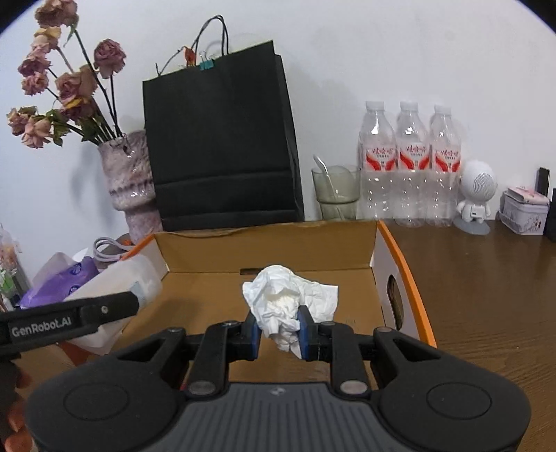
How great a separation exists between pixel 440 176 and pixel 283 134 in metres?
0.28

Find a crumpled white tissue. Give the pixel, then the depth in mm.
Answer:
[288, 299], 127 mm

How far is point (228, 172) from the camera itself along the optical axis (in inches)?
15.29

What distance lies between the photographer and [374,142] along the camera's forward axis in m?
0.38

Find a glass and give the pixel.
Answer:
(335, 191)

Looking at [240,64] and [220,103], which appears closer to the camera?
[240,64]

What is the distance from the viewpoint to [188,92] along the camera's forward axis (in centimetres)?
34.3

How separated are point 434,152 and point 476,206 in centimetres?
13.5

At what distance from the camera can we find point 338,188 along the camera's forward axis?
16.51 inches

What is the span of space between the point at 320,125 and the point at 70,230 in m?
0.88

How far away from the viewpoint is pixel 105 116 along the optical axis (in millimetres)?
408

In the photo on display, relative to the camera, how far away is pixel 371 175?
1.322 ft

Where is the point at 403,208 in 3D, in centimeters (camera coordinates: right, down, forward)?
(22.6, -7.6, 42.7)

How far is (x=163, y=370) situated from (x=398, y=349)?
0.07 m

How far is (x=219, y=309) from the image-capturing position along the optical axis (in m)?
0.30

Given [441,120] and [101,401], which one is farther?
[441,120]

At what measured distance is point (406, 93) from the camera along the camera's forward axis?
0.36 metres

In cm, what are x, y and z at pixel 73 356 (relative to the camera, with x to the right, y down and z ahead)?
(-19.8, 10.2, 17.4)

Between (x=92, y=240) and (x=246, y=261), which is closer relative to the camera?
(x=246, y=261)
